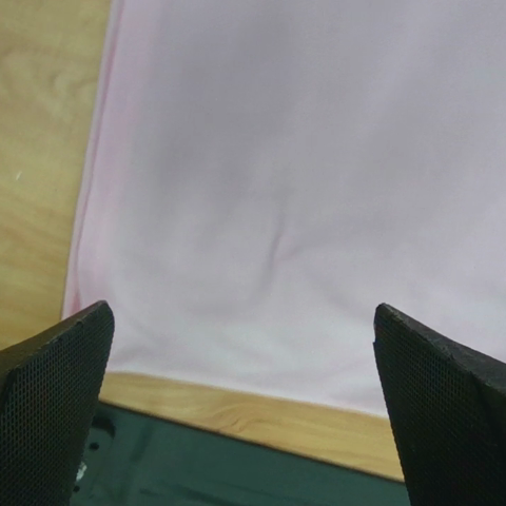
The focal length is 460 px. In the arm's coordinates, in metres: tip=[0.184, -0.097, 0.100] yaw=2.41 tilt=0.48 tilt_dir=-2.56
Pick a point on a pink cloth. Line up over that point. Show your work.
Pink cloth: pixel (414, 153)
Going straight down, the gripper lands at: (219, 215)
Gap right in the image ≈ 0.104 m
Gap up in the image ≈ 0.033 m
Image right, in the arm's axes = (cos(yaw), sin(yaw)) = (cos(2.41), sin(2.41)) = (-0.744, 0.668)
Image up, in the arm's axes = (-sin(yaw), cos(yaw)) = (-0.668, -0.744)
Move = gap right × image right + gap up × image up = 0.104 × (-0.744, 0.668) + 0.033 × (-0.668, -0.744) = (-0.099, 0.045) m
Target = tip + move = (0.184, -0.097) + (-0.099, 0.045) = (0.085, -0.052) m
Distance to move = √((-0.099)² + 0.045²) = 0.109 m
Lined up before the move (within 0.02 m)? 0.109 ≥ 0.02, so no
